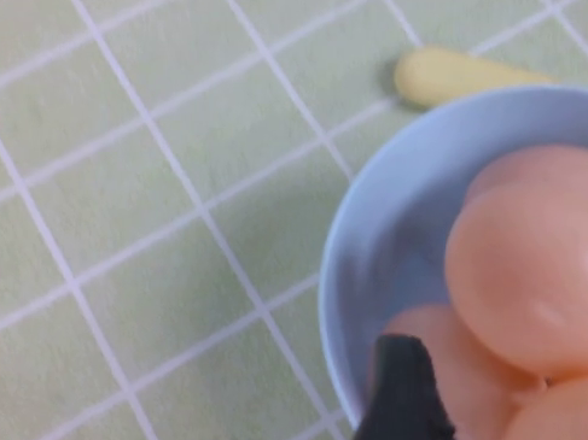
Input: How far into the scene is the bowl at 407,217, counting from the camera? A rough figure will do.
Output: 23cm.
